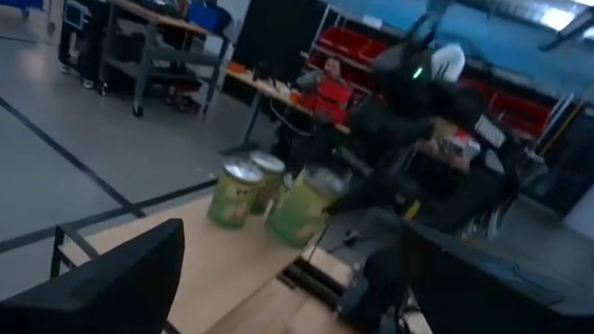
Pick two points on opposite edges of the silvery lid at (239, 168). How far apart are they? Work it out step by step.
Physical size: about 6.5 cm
Edge pixels: (225, 163), (262, 178)
Size in the image = sqrt((262 - 225)^2 + (178 - 163)^2) = 40 px
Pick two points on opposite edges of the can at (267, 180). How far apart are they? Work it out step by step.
Physical size: about 9.8 cm
Edge pixels: (267, 153), (267, 206)
Size in the image = 206 - 153 = 53 px
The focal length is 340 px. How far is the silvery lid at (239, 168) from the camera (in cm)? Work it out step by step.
Depth = focal length * physical size / size in the image = 340 * 6.5 / 40 = 55.2 cm
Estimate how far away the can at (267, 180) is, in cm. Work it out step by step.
Depth = focal length * physical size / size in the image = 340 * 9.8 / 53 = 62.9 cm
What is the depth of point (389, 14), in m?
4.320
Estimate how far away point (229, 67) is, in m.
3.450
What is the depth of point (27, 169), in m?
2.185
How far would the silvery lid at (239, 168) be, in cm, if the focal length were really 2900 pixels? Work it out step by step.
Depth = focal length * physical size / size in the image = 2900 * 6.5 / 40 = 471.2 cm
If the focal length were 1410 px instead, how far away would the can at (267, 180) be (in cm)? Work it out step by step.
Depth = focal length * physical size / size in the image = 1410 * 9.8 / 53 = 260.7 cm
